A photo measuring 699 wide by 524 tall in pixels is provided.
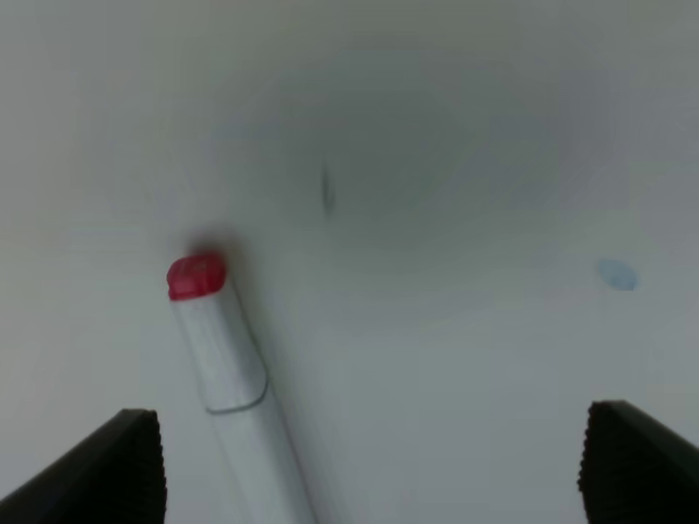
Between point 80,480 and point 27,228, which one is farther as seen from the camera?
point 27,228

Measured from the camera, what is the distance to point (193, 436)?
197 mm

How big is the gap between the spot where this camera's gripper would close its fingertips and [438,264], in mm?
59

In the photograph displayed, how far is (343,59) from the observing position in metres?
0.15

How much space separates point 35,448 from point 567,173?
171mm

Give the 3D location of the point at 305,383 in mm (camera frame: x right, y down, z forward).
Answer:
(-14, 33, 187)

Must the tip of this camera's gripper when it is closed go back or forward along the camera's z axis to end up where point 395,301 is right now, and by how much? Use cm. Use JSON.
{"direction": "forward", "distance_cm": 5.2}

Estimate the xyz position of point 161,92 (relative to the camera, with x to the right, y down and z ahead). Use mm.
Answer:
(-45, -40, 154)

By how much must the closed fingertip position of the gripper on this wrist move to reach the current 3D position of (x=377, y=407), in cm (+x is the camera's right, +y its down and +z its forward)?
(0.3, 1.1, 6.6)

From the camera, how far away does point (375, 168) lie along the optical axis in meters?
0.16

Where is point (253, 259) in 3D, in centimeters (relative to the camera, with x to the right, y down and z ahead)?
(-2.6, -0.2, 17.2)

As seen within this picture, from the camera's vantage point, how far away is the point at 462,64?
5.89 inches

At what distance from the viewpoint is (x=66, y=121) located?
158mm

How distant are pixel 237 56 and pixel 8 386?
117mm

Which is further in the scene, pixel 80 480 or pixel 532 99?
pixel 532 99

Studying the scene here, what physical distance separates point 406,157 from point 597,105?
0.04 meters

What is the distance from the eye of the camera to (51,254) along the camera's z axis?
0.17m

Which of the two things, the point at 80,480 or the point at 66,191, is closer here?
the point at 80,480

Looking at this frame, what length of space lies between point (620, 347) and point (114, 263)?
13.6cm

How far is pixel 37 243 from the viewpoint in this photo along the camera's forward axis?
17.2 cm

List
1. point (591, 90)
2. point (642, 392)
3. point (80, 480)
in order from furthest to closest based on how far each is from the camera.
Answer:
point (642, 392) → point (591, 90) → point (80, 480)

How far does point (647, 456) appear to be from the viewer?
0.10 meters

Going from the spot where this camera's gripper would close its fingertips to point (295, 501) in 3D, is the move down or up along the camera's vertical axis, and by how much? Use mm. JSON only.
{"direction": "down", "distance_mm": 37}

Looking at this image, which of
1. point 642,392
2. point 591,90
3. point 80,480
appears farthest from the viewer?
point 642,392

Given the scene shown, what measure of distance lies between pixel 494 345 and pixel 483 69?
0.239ft

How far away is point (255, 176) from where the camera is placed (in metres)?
0.16

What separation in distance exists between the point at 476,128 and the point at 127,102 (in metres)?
0.08
